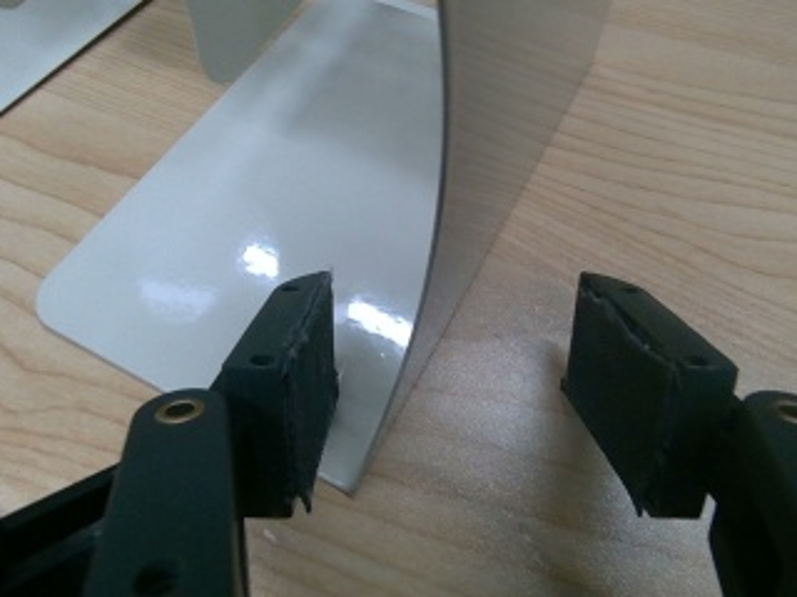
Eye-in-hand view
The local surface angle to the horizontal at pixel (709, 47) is 0 deg.
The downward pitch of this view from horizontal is 60 deg.
